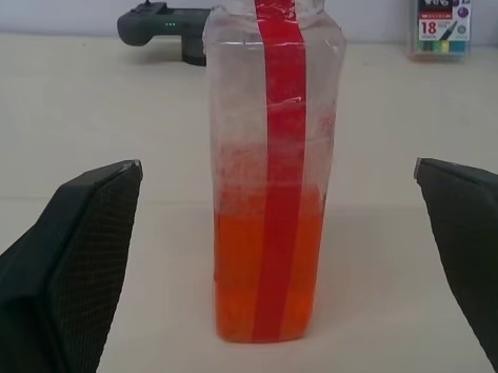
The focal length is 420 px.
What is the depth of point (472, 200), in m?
0.079
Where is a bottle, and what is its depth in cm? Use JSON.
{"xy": [274, 45], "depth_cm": 12.3}
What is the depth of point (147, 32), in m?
0.471
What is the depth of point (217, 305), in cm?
16.9
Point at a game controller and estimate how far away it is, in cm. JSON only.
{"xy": [147, 21], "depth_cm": 46.8}
